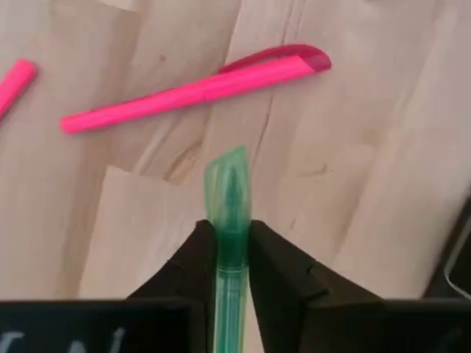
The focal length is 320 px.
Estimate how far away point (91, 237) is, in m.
0.18
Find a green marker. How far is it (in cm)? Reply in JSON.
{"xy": [223, 207], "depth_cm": 10.5}
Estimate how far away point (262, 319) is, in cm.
8.6
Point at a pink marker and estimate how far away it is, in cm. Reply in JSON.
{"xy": [246, 75], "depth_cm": 15.4}
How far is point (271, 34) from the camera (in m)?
0.16
